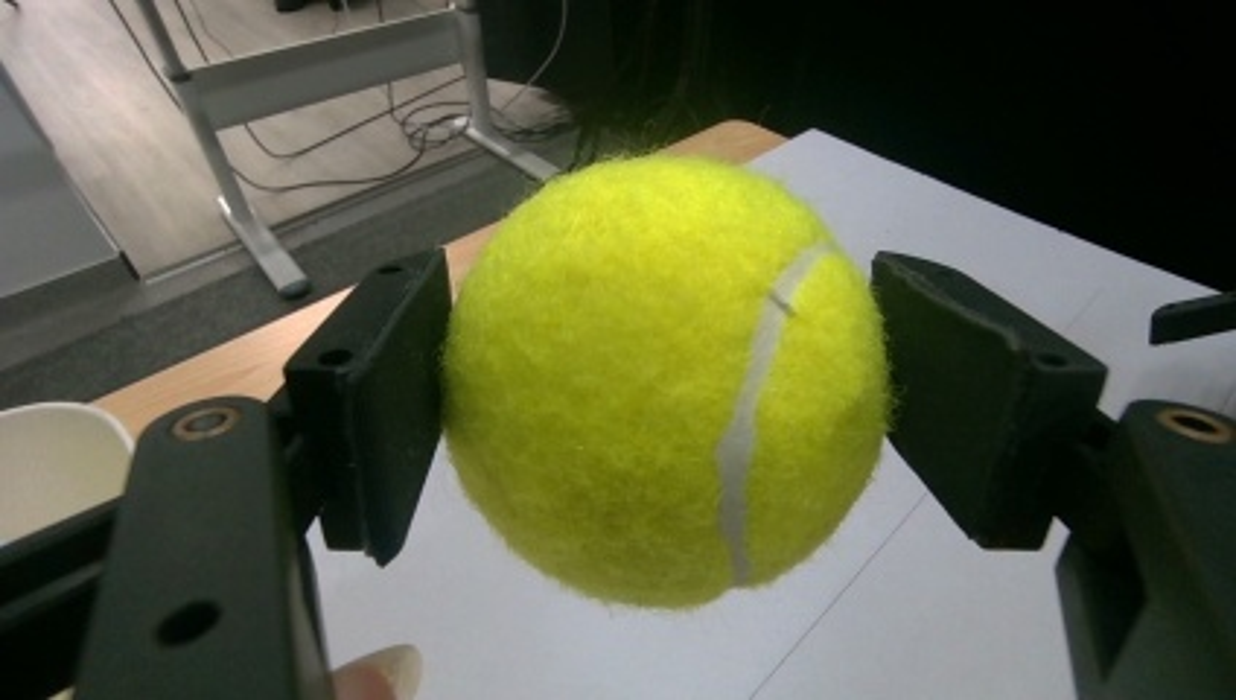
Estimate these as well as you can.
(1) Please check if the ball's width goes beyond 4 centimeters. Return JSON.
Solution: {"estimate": true}
